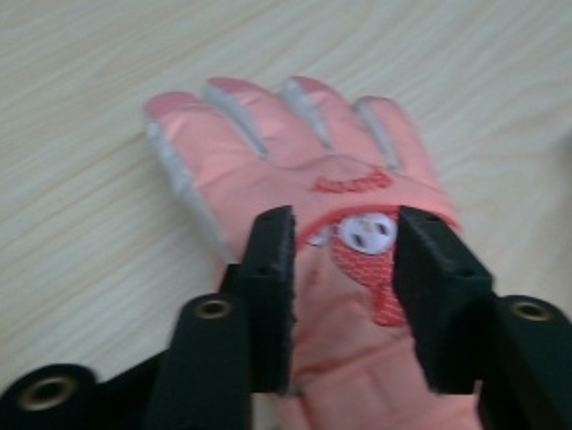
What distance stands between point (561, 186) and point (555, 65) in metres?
0.080

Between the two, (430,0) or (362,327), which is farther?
(430,0)

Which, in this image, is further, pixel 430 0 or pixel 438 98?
pixel 430 0

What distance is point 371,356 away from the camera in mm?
115

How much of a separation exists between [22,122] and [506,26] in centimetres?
26.9

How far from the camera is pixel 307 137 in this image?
0.507ft

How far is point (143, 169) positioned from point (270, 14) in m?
0.120

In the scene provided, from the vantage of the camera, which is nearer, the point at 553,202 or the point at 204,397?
the point at 204,397

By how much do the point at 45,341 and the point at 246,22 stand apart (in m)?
0.191

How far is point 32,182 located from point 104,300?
7.1 cm

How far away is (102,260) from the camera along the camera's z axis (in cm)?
18.1

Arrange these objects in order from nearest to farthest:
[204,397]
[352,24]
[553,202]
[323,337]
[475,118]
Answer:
[204,397] → [323,337] → [553,202] → [475,118] → [352,24]

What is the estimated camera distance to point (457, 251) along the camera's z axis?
8.0cm

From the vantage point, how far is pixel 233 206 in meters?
0.121

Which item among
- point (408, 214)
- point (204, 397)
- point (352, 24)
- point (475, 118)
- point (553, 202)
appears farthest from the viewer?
point (352, 24)

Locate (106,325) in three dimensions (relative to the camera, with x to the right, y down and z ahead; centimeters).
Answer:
(-7.0, 4.3, 16.9)

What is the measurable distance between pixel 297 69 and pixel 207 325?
188 millimetres

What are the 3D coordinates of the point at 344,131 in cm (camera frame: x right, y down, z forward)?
(2.2, -3.1, 15.9)

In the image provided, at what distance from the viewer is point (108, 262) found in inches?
7.11

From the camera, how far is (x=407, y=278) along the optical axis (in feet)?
0.302

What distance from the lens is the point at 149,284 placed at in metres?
0.176

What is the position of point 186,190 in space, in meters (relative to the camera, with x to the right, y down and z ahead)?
(-0.033, -0.008, 0.144)

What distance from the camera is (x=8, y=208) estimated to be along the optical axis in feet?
0.636
